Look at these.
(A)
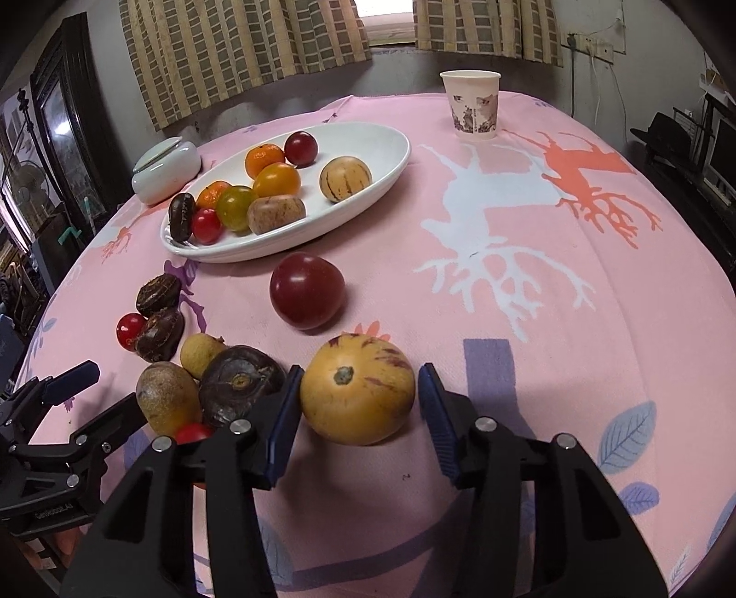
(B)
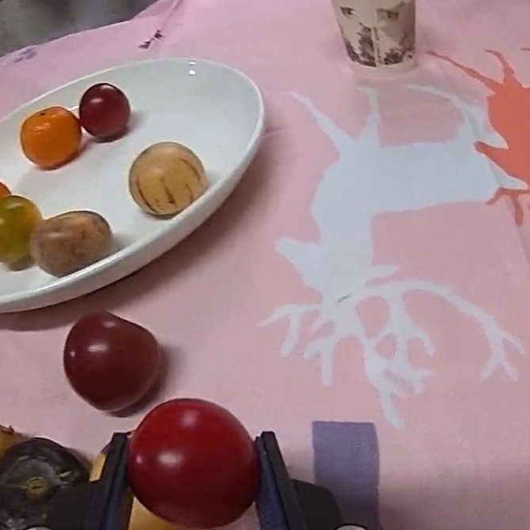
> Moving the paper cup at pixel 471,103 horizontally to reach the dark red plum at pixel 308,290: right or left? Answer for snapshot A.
Left
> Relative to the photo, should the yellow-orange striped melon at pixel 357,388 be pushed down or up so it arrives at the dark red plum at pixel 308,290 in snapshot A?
Up
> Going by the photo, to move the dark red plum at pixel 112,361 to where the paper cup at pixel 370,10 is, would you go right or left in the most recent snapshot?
Right
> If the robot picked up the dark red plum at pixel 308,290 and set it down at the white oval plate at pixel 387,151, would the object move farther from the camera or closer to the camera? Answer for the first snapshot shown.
Farther
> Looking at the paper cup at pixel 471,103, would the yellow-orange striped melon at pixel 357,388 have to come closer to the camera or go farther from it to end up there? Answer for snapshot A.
Farther
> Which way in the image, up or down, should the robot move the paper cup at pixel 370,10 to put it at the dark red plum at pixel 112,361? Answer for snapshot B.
Down
